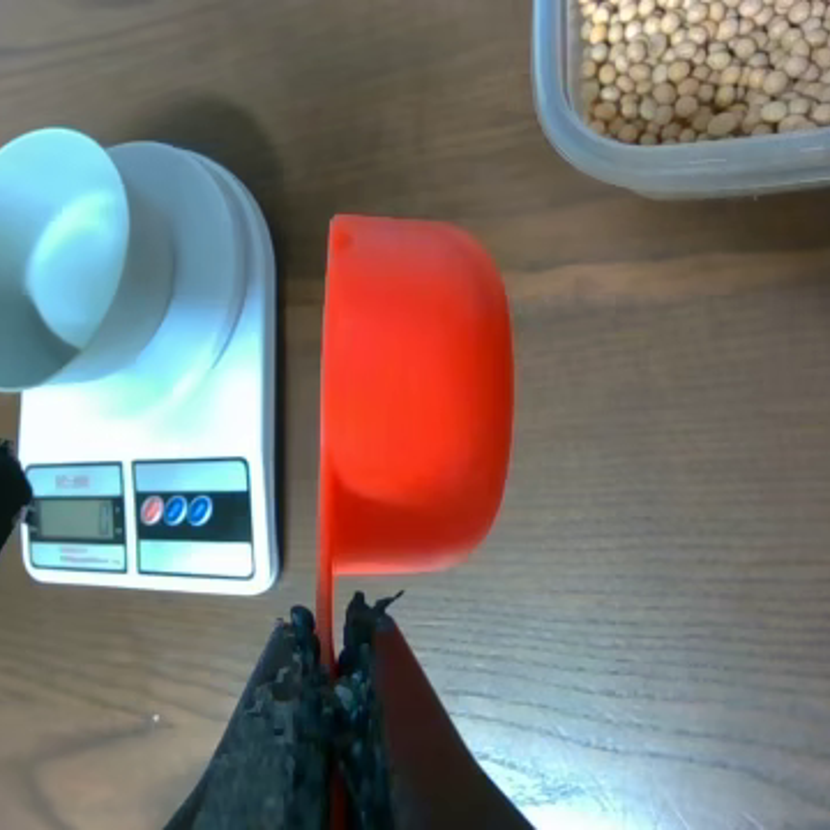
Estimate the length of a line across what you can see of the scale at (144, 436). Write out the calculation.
Actual size ≈ 21.6 cm
Opposite edges: (145, 143), (149, 588)
Apparent size = √((149 - 145)² + (588 - 143)²) = 445 px
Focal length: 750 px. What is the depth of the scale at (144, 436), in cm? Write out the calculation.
Depth = focal length · actual size / apparent size = 750 · 21.6 / 445 = 36.4 cm
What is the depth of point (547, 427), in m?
0.301
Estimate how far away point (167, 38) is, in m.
0.421
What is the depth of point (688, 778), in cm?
26.4
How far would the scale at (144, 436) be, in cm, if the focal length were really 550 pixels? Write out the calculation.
Depth = focal length · actual size / apparent size = 550 · 21.6 / 445 = 26.7 cm
